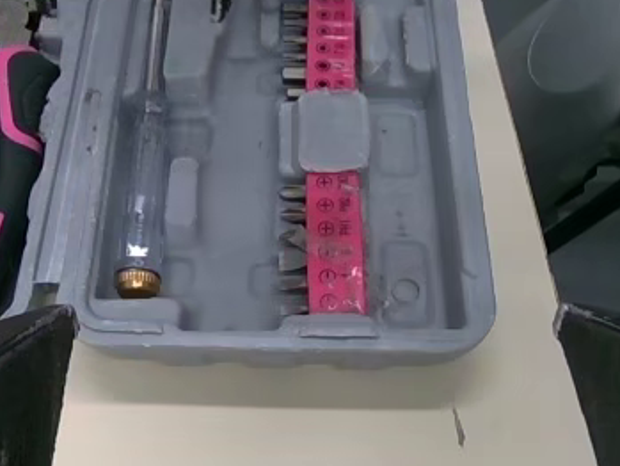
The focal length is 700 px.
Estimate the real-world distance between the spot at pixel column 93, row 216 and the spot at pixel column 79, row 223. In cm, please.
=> 0.4 centimeters
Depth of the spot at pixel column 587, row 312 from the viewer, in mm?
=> 97 millimeters
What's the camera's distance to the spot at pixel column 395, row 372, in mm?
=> 202 millimeters
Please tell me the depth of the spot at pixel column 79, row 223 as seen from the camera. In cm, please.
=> 19.6 centimeters
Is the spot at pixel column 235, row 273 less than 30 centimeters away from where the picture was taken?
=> Yes
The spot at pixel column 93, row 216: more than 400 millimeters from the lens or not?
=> No
